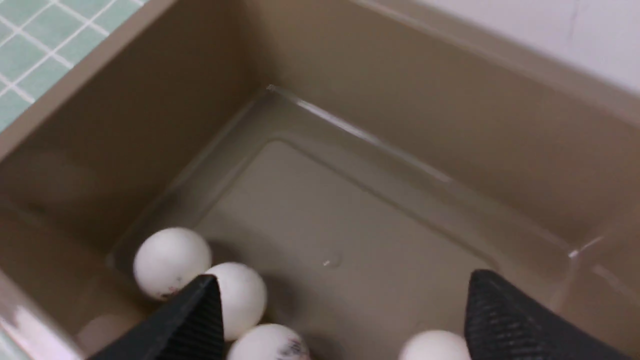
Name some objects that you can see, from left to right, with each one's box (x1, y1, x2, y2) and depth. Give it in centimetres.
1. brown plastic bin: [0, 0, 640, 360], 29.1 cm
2. white ball: [134, 228, 212, 300], 23.3 cm
3. white ball: [206, 262, 267, 341], 22.1 cm

